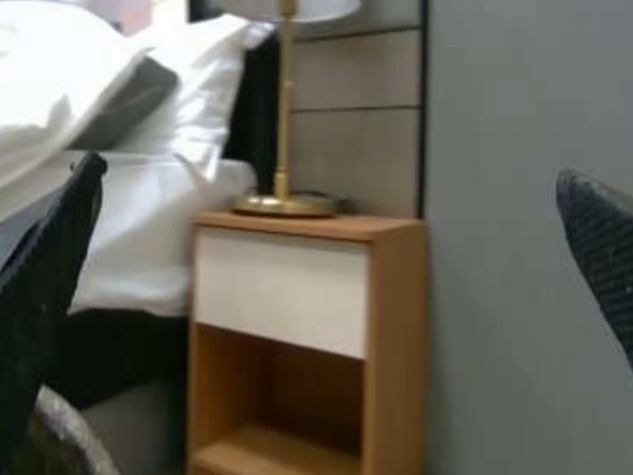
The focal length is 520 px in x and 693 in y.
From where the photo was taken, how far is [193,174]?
102.7cm

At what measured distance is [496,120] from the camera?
1025 mm

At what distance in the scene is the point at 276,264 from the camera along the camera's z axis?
934mm

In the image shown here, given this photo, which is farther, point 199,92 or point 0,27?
point 199,92

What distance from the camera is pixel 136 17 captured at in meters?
1.39

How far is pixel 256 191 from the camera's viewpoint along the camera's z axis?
1.26 m

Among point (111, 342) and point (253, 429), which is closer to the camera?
point (111, 342)

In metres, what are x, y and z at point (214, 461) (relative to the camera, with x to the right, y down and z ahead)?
(-0.204, 0.332, 1.049)

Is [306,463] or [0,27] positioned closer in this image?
[0,27]

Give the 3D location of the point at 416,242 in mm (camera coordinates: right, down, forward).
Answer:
(192, 7, 1035)

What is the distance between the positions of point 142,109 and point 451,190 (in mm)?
643

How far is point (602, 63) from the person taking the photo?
3.050ft

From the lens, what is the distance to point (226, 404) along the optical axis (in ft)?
3.74

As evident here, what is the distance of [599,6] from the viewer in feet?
3.04

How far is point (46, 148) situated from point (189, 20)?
638 millimetres

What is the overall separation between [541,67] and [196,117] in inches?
27.25

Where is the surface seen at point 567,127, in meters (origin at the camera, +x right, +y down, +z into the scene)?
(0.455, -0.152, 0.965)

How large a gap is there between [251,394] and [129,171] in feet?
1.63

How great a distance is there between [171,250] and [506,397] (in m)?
0.68

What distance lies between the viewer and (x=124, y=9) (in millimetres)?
1412

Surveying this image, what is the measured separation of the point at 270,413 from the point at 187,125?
54.0 centimetres
